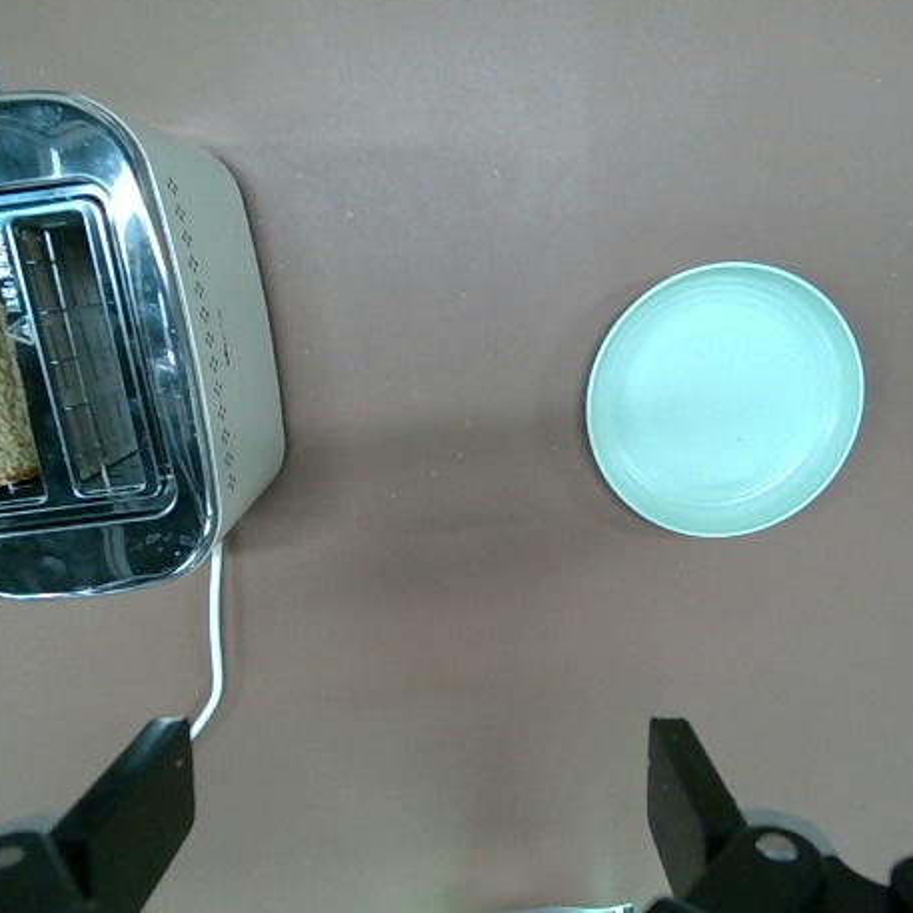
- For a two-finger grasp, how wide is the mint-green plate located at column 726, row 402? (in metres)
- It's about 0.198 m across.
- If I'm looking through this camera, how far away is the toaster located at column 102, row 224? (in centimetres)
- 36.1 cm, roughly.
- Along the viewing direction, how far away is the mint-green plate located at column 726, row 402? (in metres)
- Approximately 0.569 m.
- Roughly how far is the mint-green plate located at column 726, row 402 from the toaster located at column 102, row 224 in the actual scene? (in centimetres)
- Looks like 42.2 cm.
